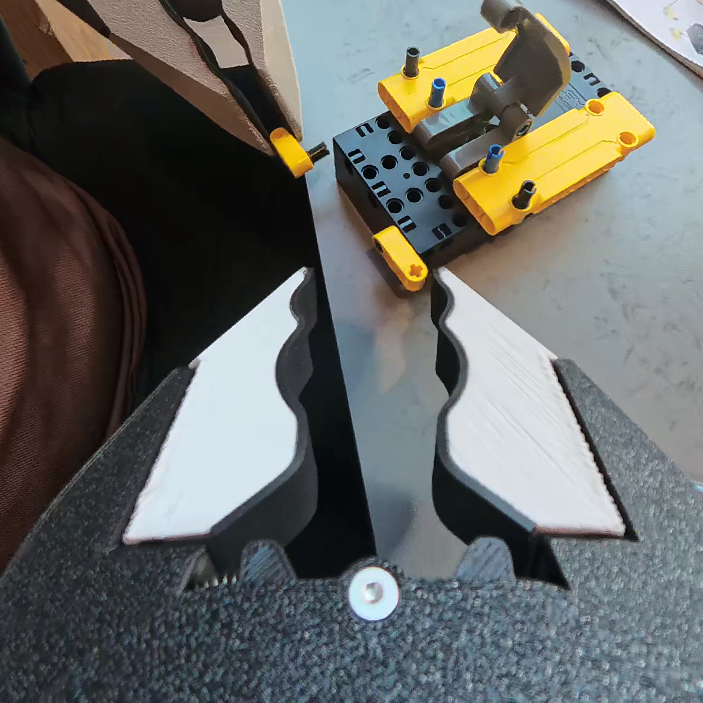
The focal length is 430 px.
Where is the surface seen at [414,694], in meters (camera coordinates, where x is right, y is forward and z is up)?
(0.007, 0.047, -0.034)

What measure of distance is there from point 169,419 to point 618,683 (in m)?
0.075

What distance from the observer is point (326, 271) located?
0.540ft

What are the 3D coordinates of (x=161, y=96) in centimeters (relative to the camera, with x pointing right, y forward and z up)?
(-13.7, 31.0, 18.8)

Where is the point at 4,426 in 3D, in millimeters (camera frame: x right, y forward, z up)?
(-138, 186, -28)

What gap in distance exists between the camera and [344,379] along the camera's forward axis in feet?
0.506

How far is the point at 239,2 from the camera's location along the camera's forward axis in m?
0.137

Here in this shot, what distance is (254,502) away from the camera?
2.71 inches

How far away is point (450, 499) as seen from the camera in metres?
0.074

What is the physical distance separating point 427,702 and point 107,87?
39.5 cm

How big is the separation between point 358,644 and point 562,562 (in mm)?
30

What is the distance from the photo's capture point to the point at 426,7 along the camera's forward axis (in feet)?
0.653

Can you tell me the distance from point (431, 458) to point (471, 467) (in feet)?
0.249

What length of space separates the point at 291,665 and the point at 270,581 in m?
0.012

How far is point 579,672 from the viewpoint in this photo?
47 mm

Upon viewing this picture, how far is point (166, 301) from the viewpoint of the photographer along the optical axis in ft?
0.930

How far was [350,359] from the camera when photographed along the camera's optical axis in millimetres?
156
